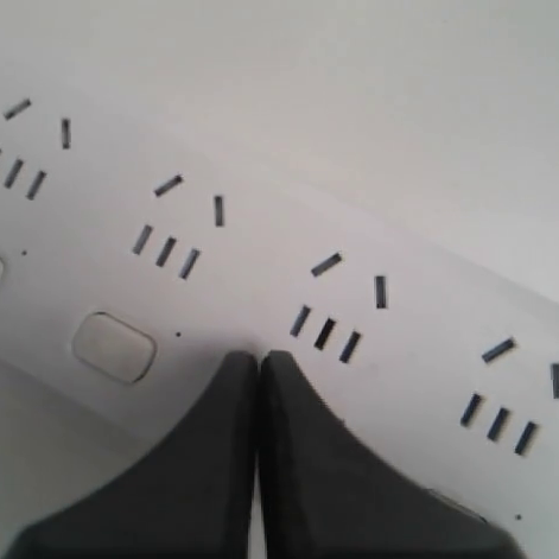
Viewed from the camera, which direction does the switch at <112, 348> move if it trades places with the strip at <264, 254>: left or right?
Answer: right
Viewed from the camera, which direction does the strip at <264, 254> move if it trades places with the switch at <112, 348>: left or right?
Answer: left
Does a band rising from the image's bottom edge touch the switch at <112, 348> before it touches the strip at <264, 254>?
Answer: yes
